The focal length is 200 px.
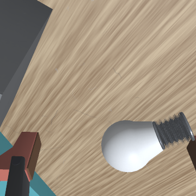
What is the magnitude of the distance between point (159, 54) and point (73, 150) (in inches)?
3.51

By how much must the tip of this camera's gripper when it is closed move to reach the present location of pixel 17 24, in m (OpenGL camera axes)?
(-0.034, 0.048, 0.065)

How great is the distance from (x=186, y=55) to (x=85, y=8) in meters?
0.054

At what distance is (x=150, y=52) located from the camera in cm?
9.9

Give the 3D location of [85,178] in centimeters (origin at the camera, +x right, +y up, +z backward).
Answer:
(-1.1, -6.8, -16.8)

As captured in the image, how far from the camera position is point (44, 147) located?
14.2cm

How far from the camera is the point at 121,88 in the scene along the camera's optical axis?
0.366ft

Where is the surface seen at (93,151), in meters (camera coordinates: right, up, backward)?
(-0.003, -0.039, -0.145)

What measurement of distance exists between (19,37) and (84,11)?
0.136 ft

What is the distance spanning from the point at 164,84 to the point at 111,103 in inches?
1.24

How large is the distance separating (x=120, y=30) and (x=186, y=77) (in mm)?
46

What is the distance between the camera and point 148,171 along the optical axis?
0.534 ft

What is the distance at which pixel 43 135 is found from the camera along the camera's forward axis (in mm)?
134

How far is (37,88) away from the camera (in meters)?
0.110

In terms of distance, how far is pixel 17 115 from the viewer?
0.401 feet

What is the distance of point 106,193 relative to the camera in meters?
0.184

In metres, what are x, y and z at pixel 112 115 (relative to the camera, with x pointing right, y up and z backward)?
(0.009, -0.011, -0.124)

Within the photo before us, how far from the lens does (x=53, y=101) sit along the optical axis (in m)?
0.116

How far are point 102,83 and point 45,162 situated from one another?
86 mm
